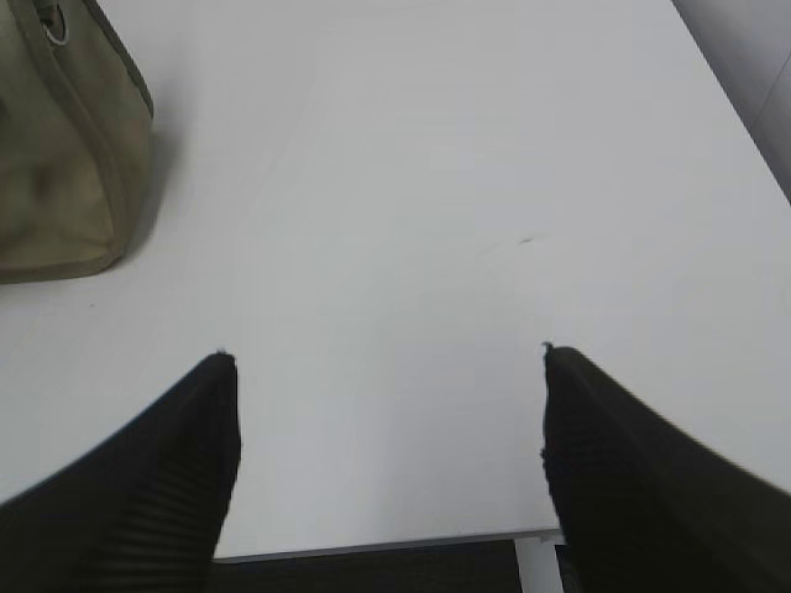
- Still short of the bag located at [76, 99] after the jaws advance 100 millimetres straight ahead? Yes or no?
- Yes
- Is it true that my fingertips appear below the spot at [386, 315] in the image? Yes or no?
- Yes
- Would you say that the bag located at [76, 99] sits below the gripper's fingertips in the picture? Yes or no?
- No
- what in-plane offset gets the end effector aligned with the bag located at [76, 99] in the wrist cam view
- Left: 170 millimetres and up: 21 millimetres
